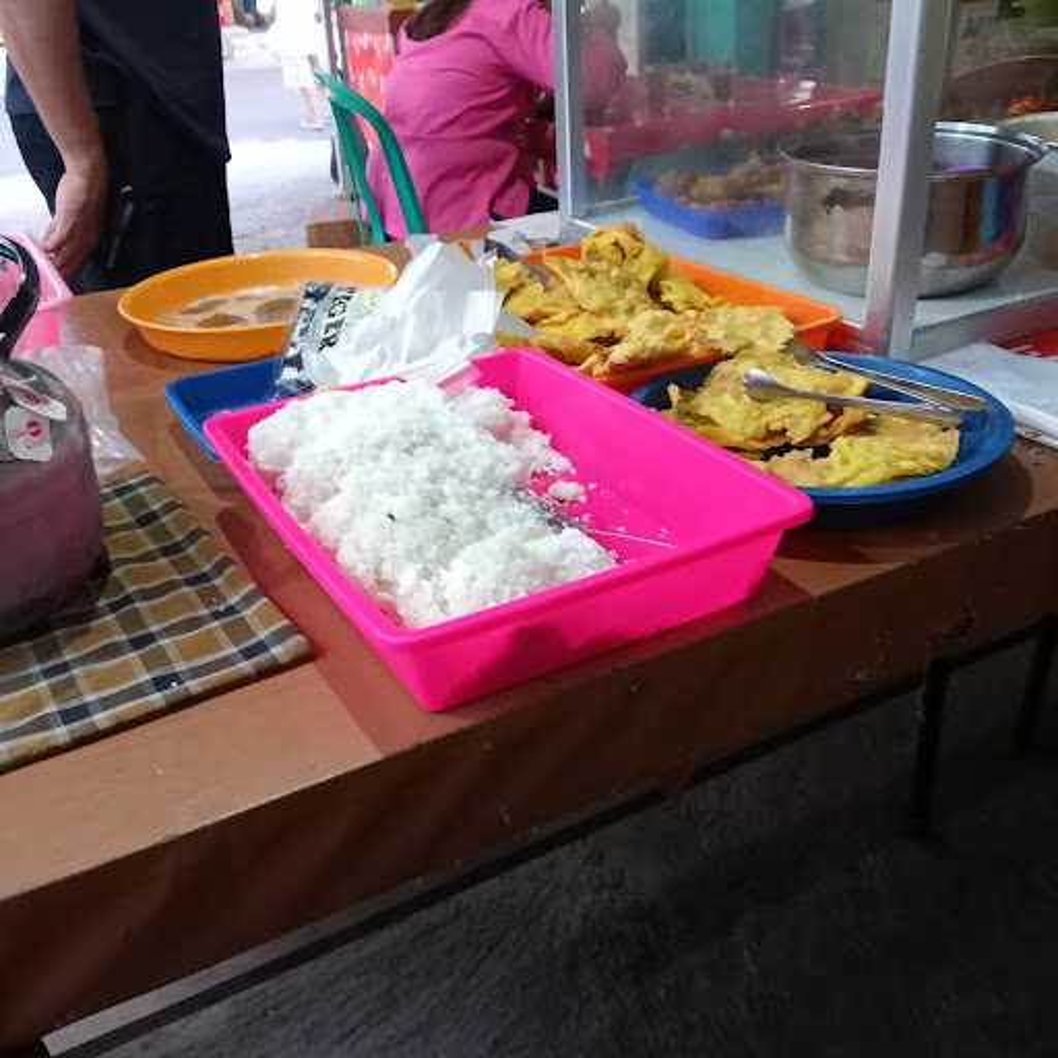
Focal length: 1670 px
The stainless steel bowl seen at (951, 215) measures 0.2 metres across.
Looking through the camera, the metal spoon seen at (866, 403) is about 1.2 metres away.
